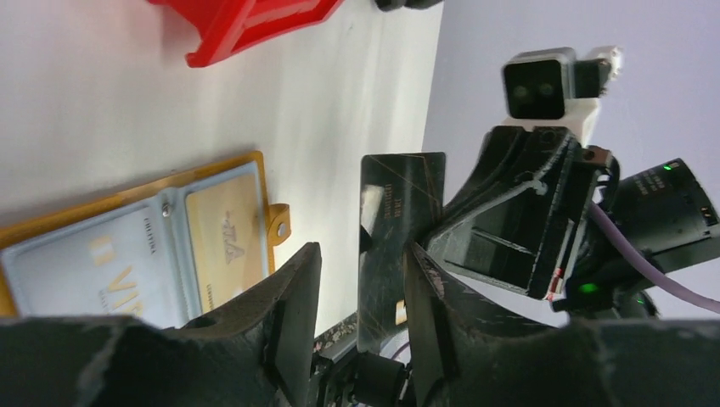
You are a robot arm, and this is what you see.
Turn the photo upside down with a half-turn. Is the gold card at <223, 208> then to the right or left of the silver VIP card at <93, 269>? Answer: Left
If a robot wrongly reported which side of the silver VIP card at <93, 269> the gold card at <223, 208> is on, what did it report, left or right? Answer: Left
